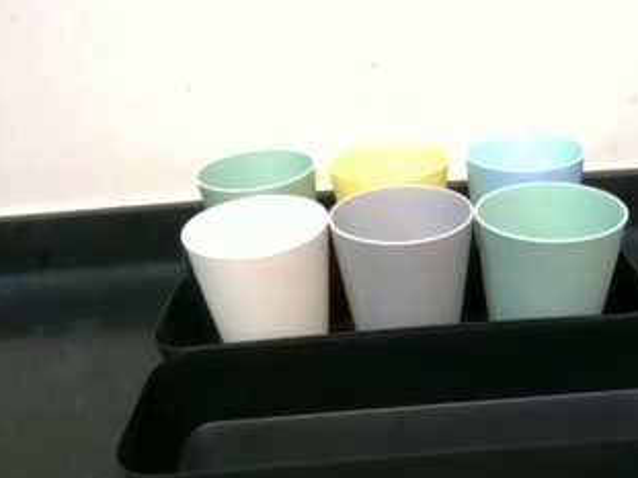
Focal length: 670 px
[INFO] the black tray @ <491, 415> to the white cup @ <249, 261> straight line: 0.149 m
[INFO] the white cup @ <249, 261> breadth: 0.071 m
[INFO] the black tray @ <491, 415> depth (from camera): 0.355 m
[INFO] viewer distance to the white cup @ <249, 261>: 0.336 m
